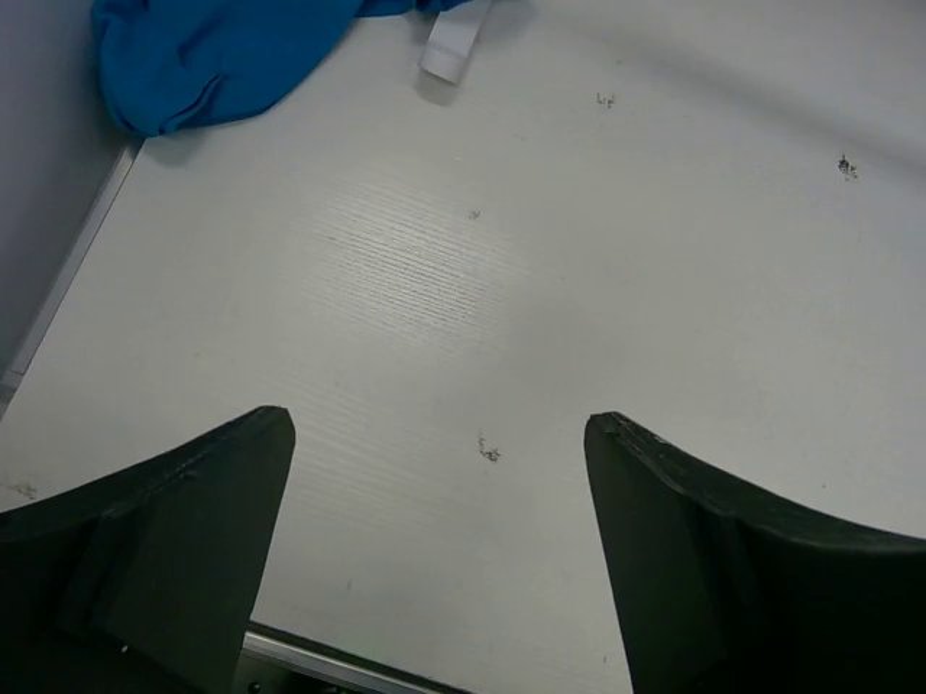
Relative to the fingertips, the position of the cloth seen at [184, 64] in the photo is higher.
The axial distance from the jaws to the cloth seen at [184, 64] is 296 millimeters.
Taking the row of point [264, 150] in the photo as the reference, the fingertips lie below it.
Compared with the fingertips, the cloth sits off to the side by 174 millimeters left.
